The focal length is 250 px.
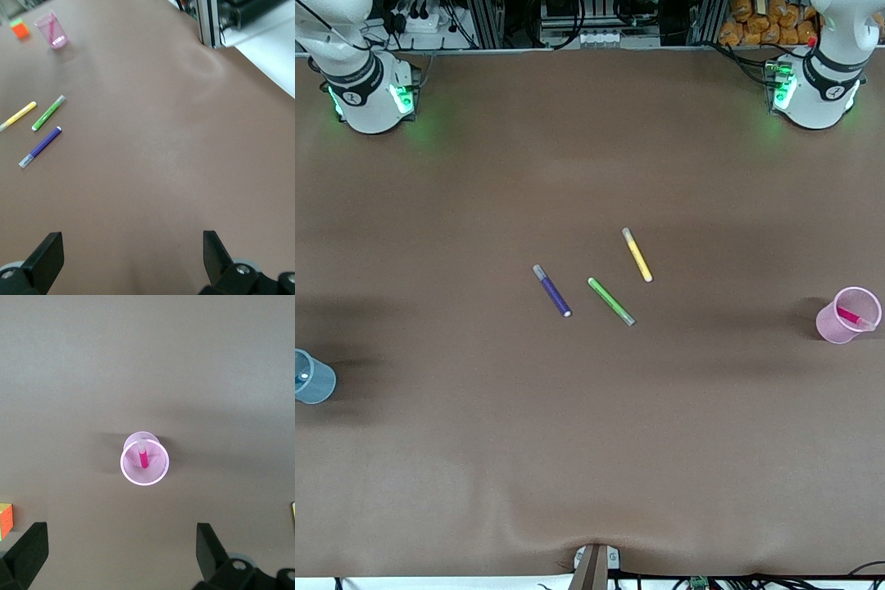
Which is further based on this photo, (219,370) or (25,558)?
(219,370)

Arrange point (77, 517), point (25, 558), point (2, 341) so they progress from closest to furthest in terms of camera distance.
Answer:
point (25, 558)
point (2, 341)
point (77, 517)

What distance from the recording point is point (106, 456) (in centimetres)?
56.3

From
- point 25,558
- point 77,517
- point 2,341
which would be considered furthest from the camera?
point 77,517

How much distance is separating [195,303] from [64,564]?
2.169ft

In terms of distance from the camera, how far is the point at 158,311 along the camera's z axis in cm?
50.5

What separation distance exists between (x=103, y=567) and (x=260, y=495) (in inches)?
16.63

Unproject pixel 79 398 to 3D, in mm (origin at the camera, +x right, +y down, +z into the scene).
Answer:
(-144, -93, 532)

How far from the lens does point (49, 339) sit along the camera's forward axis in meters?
0.50

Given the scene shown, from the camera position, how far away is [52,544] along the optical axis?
1.967 ft

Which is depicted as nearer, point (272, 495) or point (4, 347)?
point (4, 347)

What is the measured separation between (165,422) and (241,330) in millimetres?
245

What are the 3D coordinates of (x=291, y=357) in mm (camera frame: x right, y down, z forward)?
(306, -180, 545)

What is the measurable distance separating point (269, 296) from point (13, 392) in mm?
560

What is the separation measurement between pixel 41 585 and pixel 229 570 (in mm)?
675

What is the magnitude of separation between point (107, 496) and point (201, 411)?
0.29m

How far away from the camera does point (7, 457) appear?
1.794 ft

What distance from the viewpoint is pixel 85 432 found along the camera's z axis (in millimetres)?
548

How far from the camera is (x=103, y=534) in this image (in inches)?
23.76

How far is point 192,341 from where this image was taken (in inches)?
20.60

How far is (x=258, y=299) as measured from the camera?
0.52 metres

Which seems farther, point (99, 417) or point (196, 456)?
point (196, 456)

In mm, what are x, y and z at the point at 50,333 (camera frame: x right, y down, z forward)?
(-195, -220, 499)
